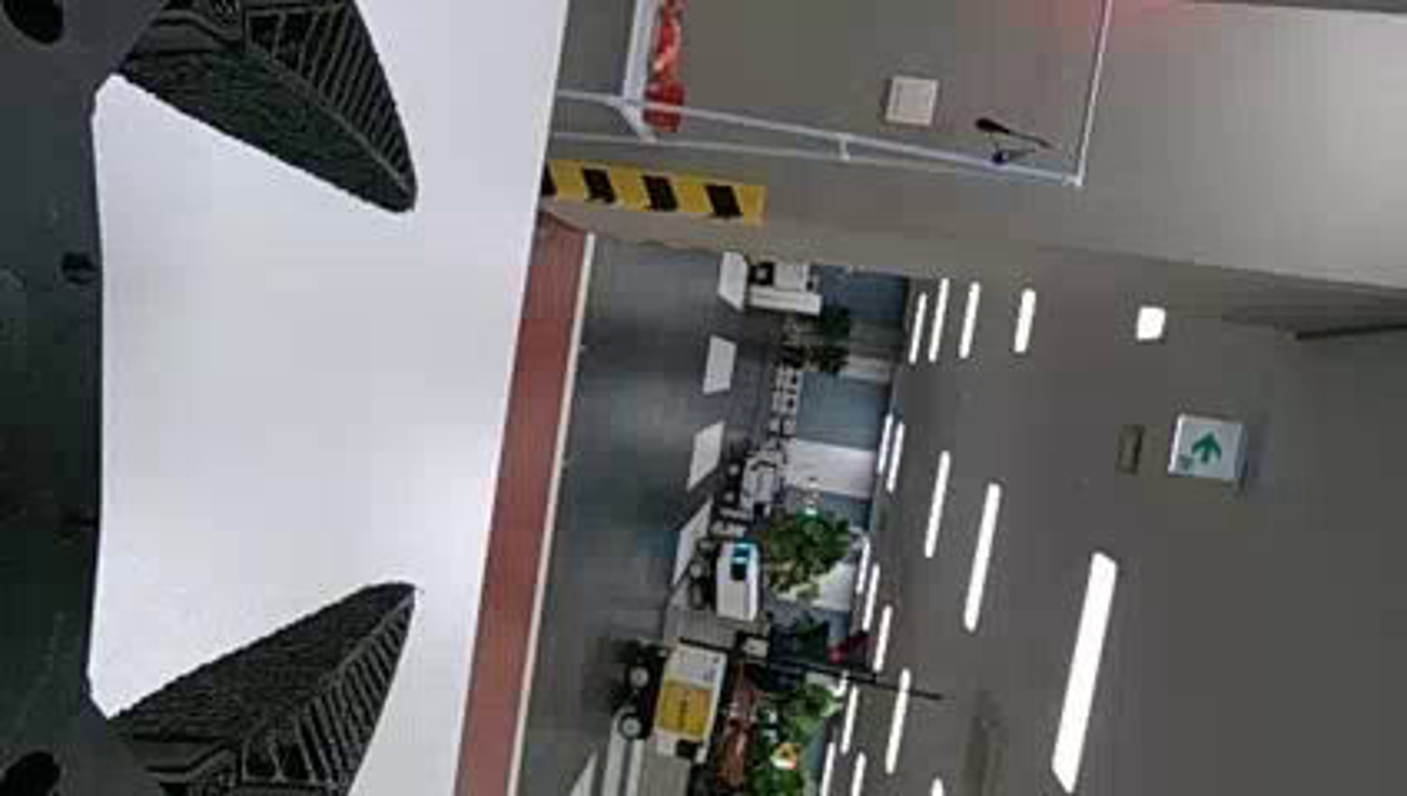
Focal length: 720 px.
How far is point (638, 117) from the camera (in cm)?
181.0
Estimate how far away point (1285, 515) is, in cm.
246.7
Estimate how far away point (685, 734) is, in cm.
513.2
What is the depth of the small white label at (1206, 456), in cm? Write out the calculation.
Physical span: about 21.4 cm
Edges: (1204, 476), (1212, 420)
Span in pixels = sqrt((1212 - 1204)^2 + (476 - 420)^2) = 57 px
Distance = focal length * physical span / span in pixels = 720 * 21.4 / 57 = 270.3 cm
